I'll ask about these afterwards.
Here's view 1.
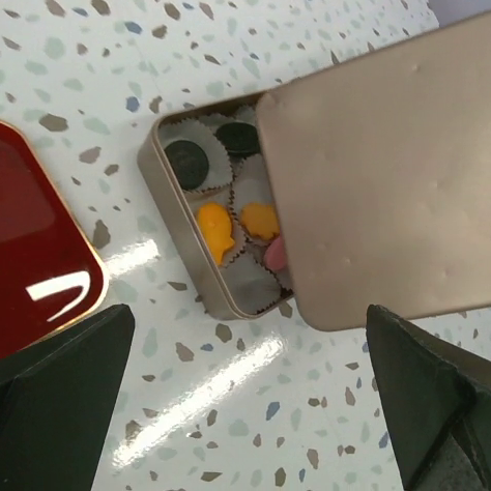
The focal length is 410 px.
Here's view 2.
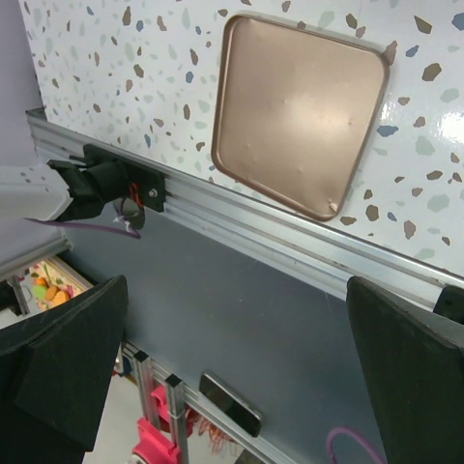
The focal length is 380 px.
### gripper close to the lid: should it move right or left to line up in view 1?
Right

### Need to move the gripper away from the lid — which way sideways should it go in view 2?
Left

